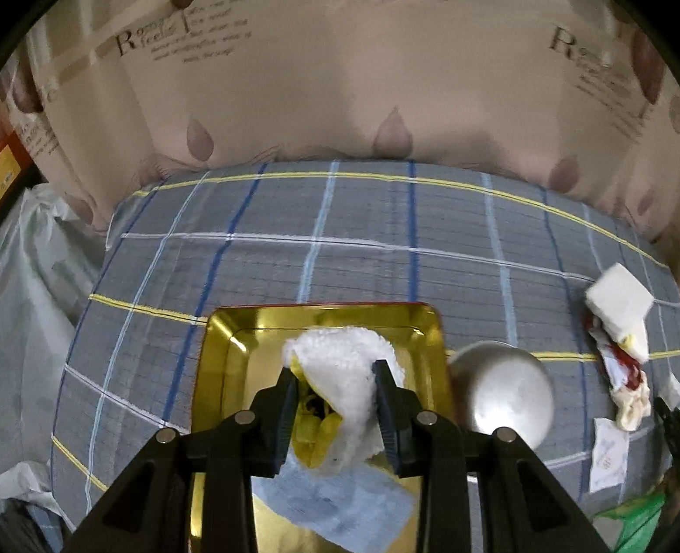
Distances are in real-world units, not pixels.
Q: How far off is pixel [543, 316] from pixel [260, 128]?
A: ~41.8 cm
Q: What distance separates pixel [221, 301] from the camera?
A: 24.8 cm from the camera.
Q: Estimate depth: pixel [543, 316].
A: It's 22.5 cm away.
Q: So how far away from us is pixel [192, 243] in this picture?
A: 29.3 cm from the camera.
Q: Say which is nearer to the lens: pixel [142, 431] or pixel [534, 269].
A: That's pixel [142, 431].
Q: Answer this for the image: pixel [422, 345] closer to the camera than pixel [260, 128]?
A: yes
